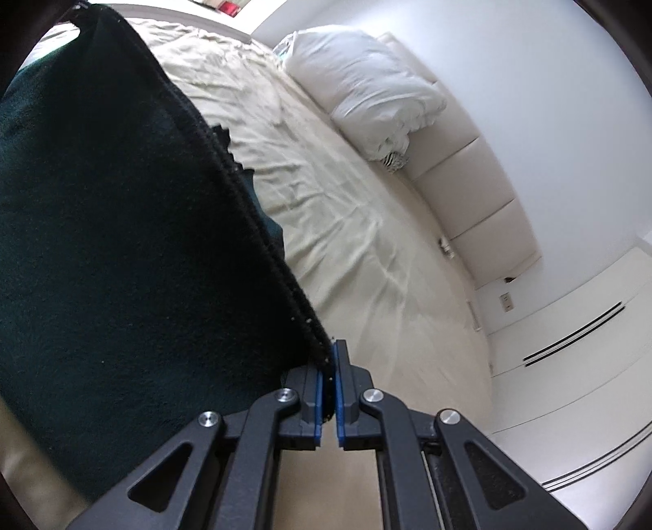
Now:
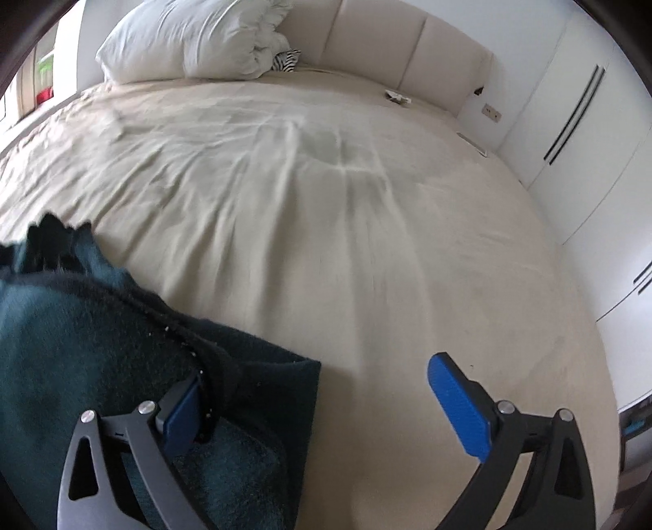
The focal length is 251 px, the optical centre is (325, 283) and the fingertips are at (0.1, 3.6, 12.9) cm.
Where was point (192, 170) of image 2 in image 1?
[312, 201]
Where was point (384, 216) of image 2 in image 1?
[391, 315]
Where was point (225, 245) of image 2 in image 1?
[314, 264]
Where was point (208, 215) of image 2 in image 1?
[311, 239]
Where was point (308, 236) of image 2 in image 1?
[353, 295]
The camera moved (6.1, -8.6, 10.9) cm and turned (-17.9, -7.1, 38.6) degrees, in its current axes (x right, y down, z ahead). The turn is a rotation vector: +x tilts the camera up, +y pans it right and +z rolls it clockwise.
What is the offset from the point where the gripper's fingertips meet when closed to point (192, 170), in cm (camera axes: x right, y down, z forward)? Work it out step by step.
In image 1: (312, 201)
Lens distortion: too large to triangulate
Depth by eye ≈ 24.9 cm
Right of the camera ≈ -16.0 cm
Down from the camera ≈ -13.6 cm
Offset = (right, down, depth) - fingertips = (-16.0, -13.6, 24.9) - (0.1, 3.6, 12.9) = (-16.1, -17.2, 12.0) cm
Between the fingers? no
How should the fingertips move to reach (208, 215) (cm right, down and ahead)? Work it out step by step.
In image 1: (311, 239)
Lens distortion: too large to triangulate
Depth by eye ≈ 21.7 cm
Right of the camera ≈ -11.2 cm
Down from the camera ≈ -6.6 cm
Offset = (right, down, depth) - fingertips = (-11.2, -6.6, 21.7) - (0.1, 3.6, 12.9) = (-11.3, -10.2, 8.8) cm
Between the fingers? no
